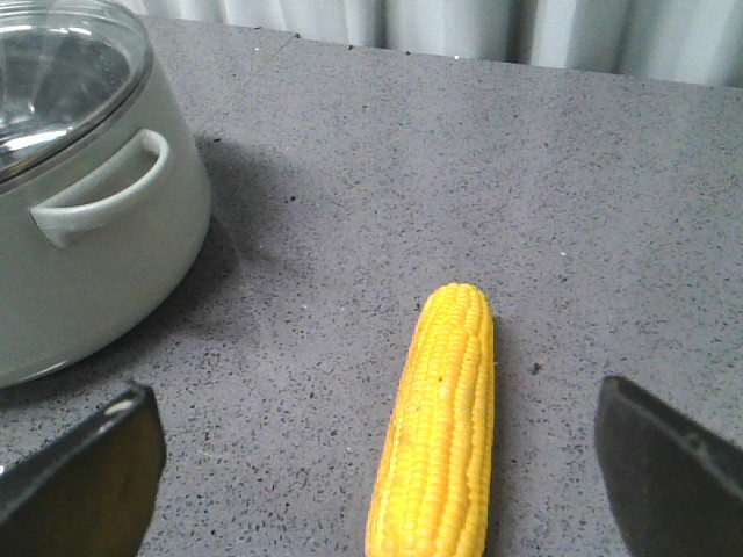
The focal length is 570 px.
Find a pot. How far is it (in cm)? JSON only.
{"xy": [105, 182], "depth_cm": 27.7}
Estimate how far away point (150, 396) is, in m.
0.09
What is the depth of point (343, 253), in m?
0.40
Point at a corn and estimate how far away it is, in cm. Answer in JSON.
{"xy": [432, 490], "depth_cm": 23.4}
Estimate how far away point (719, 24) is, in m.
0.50
